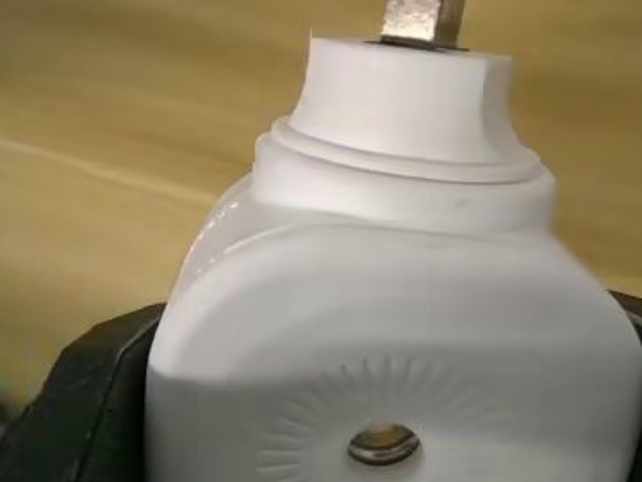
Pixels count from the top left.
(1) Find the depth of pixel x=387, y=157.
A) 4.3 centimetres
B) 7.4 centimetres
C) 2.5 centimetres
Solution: B
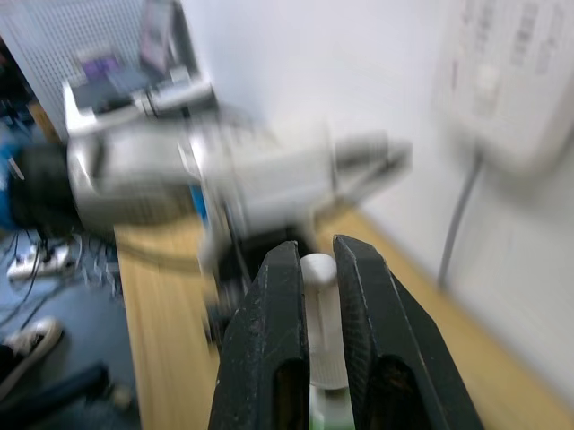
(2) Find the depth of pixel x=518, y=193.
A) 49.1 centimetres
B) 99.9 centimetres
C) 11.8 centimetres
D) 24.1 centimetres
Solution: D
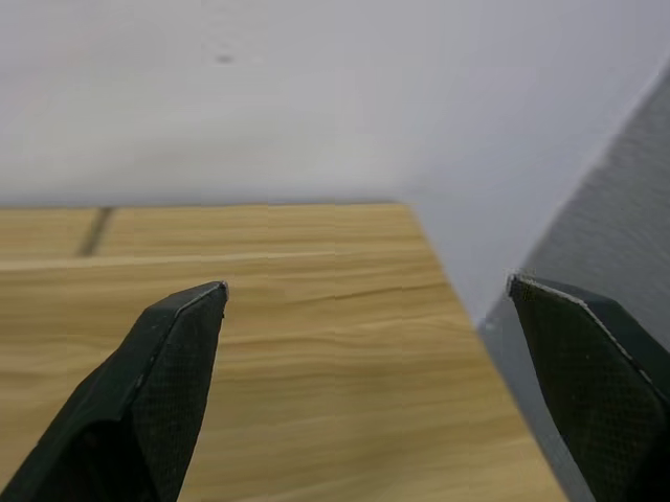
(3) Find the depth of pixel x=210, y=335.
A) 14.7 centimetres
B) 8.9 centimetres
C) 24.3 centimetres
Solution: B
